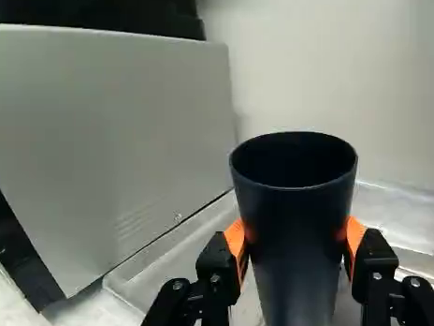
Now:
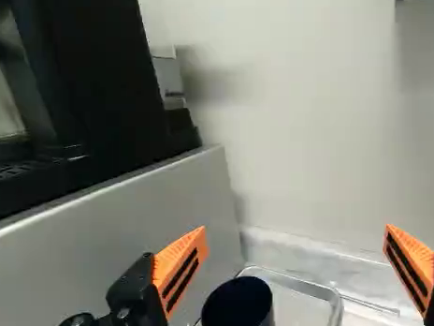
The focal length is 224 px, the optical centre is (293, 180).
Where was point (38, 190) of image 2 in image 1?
[46, 13]
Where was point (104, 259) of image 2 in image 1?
[103, 104]
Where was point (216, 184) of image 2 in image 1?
[218, 83]
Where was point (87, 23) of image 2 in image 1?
out of view
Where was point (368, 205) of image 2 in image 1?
[366, 123]
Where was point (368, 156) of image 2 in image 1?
[373, 68]
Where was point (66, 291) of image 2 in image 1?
[64, 119]
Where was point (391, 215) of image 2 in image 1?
[388, 135]
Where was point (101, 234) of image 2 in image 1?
[102, 76]
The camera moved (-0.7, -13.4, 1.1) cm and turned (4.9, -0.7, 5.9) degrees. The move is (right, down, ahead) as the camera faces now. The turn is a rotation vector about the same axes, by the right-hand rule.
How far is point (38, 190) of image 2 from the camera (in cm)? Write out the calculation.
In image 1: (46, 13)
Lens distortion: too large to triangulate
Depth by eye ~ 21.9 cm
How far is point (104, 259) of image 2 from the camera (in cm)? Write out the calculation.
In image 1: (103, 104)
Lens distortion: small
Corrected for the turn = (103, 104) rotated by (-4.9, 0.7, -5.9) degrees = (106, 144)
Parallax in y = 144 - 259 = -115 px
Pixels from centre = 144 - 180 = -36 px
Depth = (focal length * move down - pixels from centre * move ahead) / parallax = (224 * (-13.4) - (-36) * 1.1) / (-115) = (-3001.6 - (-39.6)) / (-115) = -2962 / (-115) = 25.8 cm
